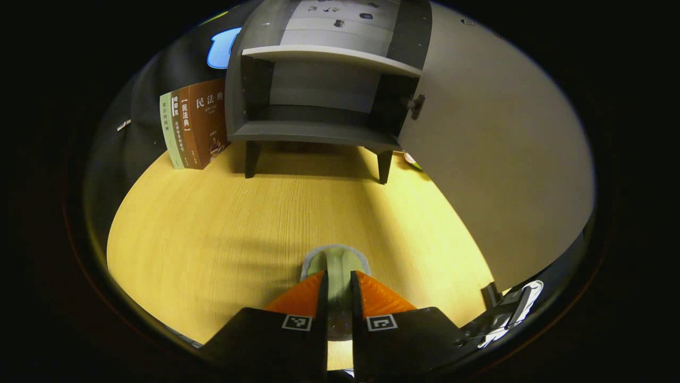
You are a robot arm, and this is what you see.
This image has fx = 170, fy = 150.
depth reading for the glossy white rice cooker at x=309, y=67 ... No glossy white rice cooker visible.
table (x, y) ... x=212, y=229
